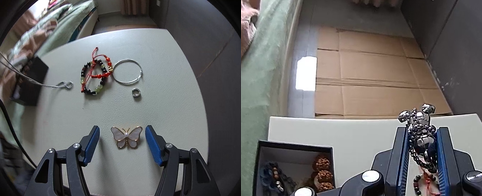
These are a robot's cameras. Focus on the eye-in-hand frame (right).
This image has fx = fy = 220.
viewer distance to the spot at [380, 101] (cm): 106.2
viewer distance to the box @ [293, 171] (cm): 30.7
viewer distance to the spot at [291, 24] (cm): 85.0
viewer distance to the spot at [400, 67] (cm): 127.1
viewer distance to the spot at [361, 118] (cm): 97.5
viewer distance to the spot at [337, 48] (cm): 127.0
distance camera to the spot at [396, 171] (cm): 8.6
